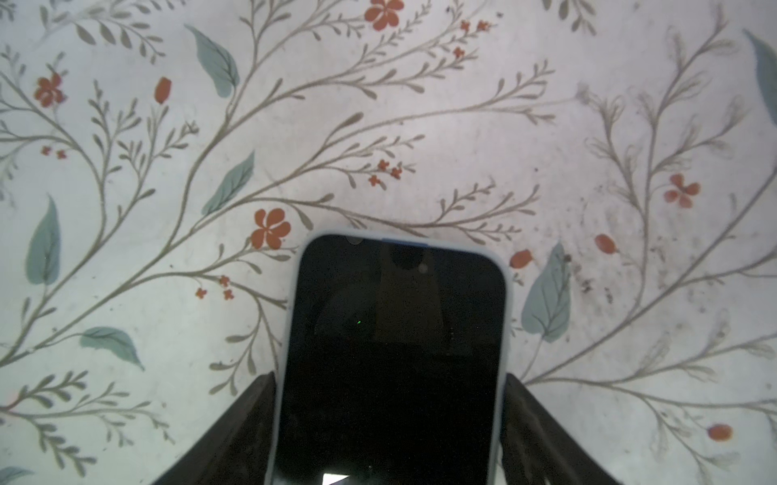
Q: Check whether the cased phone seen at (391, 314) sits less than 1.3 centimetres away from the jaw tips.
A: no
